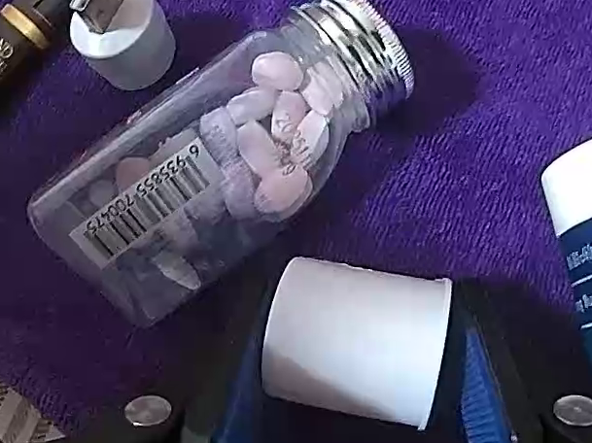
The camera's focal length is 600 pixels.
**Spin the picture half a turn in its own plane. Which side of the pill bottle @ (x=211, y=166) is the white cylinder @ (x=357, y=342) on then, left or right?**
left

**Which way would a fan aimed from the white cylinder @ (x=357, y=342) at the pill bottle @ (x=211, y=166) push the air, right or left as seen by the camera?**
left

